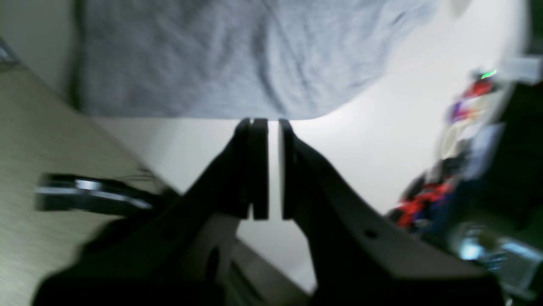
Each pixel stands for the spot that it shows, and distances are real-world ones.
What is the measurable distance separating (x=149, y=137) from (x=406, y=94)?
44.5cm

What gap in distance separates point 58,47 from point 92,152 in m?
0.756

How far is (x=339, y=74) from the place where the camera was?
31.3 centimetres

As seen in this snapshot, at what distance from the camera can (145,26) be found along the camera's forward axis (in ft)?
0.621

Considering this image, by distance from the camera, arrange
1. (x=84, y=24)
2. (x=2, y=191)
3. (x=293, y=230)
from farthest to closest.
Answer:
(x=2, y=191) → (x=293, y=230) → (x=84, y=24)

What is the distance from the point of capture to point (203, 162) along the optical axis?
0.253 m

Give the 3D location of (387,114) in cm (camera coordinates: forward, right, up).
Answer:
(41.9, 20.8, 7.1)

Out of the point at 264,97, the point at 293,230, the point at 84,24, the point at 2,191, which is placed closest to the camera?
the point at 84,24

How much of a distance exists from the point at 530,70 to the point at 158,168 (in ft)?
3.552

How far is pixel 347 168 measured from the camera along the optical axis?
1.279ft

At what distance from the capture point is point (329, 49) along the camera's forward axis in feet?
0.953

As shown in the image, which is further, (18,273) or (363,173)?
(18,273)

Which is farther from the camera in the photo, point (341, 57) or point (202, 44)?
point (341, 57)

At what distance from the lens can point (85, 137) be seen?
752 millimetres

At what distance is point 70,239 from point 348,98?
1.016m

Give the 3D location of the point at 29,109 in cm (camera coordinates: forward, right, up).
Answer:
(65.7, -69.9, 12.6)

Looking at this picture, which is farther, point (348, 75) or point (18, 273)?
point (18, 273)

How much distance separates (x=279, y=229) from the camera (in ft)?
1.114

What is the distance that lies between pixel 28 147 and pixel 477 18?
1.260 m

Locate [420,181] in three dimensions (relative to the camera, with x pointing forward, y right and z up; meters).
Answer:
(0.621, 0.396, -0.075)

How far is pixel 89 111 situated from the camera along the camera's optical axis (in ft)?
0.618

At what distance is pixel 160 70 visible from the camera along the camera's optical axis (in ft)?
0.673

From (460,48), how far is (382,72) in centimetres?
32.8
